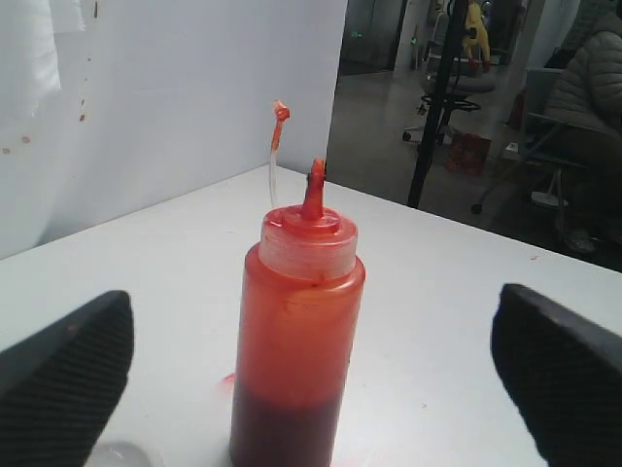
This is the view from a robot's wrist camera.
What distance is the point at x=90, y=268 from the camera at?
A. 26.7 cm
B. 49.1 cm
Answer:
B. 49.1 cm
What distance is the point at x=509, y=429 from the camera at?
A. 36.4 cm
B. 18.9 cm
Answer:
A. 36.4 cm
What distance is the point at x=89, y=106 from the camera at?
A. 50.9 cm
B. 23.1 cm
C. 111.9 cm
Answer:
A. 50.9 cm
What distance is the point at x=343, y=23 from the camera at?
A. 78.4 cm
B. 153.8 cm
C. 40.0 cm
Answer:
A. 78.4 cm
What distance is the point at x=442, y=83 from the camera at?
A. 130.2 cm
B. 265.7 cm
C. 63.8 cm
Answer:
A. 130.2 cm
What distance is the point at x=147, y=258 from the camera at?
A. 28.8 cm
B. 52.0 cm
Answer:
B. 52.0 cm
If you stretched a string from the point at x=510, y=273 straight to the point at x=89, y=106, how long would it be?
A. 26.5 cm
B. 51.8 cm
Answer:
B. 51.8 cm
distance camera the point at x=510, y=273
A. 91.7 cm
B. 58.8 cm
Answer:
B. 58.8 cm
